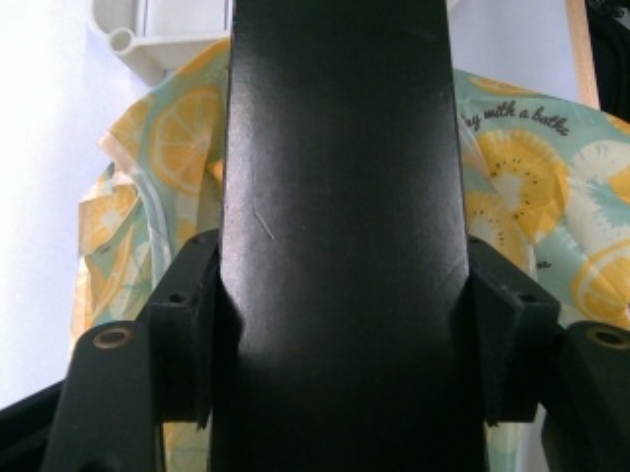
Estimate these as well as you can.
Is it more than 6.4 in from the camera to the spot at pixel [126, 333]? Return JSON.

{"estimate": false}

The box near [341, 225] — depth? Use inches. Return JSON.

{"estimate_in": 3.5}

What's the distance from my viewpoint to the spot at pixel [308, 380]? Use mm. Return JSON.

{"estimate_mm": 81}

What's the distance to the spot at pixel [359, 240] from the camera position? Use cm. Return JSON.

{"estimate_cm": 8.7}

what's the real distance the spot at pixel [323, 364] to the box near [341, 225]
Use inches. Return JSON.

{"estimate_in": 1.1}

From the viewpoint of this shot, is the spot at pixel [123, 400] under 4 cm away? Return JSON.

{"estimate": false}

